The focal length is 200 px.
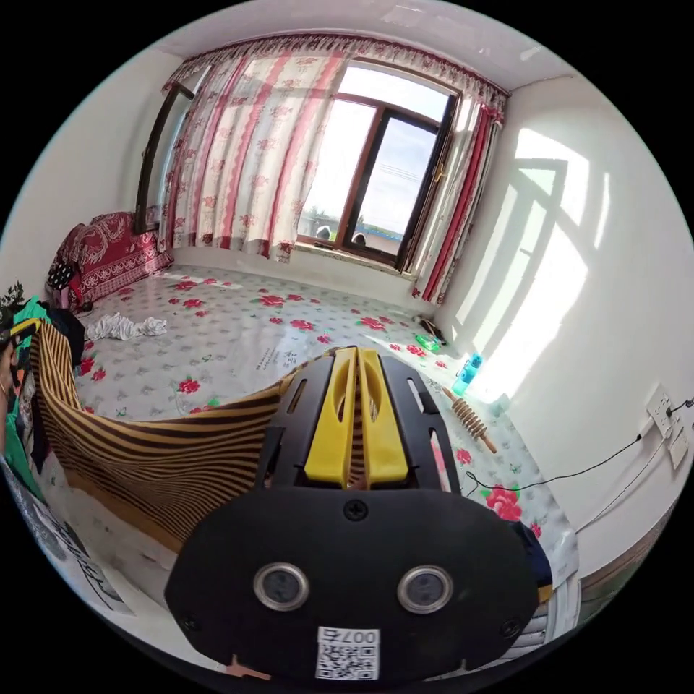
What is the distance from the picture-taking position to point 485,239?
115.4cm

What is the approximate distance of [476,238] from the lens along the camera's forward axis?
4.098 feet

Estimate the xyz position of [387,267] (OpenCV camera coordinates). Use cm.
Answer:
(33.0, -75.1, 160.8)

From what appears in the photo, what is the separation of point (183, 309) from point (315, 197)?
1369mm

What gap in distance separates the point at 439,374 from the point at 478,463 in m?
0.588

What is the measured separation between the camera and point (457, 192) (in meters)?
1.134

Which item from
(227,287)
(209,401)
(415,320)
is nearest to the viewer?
(209,401)

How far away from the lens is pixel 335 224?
62.13 inches

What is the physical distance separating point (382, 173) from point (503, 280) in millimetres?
1342

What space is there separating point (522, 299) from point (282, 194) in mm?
1686

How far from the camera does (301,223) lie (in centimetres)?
152.2

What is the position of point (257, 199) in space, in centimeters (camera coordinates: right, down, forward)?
(-66.3, -113.4, 112.5)

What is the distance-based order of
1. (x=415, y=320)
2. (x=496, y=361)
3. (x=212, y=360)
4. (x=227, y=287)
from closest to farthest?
(x=212, y=360), (x=496, y=361), (x=227, y=287), (x=415, y=320)

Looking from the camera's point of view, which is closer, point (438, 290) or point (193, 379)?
point (193, 379)

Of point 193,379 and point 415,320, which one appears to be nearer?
point 193,379

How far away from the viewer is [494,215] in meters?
1.042

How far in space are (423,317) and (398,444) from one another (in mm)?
1925

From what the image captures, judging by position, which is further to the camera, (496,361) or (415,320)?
(415,320)

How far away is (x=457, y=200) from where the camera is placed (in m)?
1.180

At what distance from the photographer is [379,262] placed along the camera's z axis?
5.466 ft

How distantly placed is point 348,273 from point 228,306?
0.963 metres

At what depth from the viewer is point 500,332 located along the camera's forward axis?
100.8 centimetres

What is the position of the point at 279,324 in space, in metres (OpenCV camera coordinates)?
(-0.390, -0.172, 1.086)
